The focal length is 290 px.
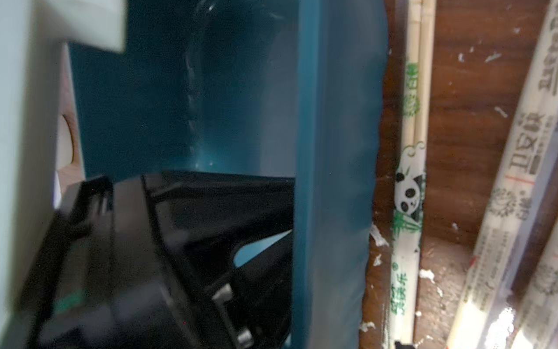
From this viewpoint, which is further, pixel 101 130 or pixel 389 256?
pixel 101 130

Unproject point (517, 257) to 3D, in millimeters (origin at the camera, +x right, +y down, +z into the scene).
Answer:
(86, 28, 93)

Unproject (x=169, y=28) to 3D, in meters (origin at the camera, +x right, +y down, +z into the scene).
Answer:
(-0.064, -0.081, 0.197)

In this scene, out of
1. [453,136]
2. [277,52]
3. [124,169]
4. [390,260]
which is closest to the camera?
[453,136]

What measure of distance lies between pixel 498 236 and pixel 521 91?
48mm

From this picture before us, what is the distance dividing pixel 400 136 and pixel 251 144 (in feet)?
0.31

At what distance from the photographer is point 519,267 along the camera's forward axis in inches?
3.66

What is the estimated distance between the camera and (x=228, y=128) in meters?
0.20

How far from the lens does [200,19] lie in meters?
0.20

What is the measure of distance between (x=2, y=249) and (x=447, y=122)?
138 millimetres

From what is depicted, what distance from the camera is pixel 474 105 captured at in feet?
0.34

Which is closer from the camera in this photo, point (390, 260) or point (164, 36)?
point (390, 260)

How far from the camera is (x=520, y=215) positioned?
9.1 cm

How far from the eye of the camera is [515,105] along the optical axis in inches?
3.67

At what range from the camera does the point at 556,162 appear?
84mm

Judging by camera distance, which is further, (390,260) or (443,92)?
(390,260)

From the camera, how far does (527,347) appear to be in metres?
0.09

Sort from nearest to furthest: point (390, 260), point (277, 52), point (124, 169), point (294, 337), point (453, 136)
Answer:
1. point (294, 337)
2. point (453, 136)
3. point (390, 260)
4. point (277, 52)
5. point (124, 169)

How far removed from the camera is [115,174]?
7.49 inches

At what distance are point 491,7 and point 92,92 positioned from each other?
192 mm

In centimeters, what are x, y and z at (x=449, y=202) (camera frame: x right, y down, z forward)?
(7.0, 1.1, 11.1)

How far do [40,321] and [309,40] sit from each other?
0.291 feet
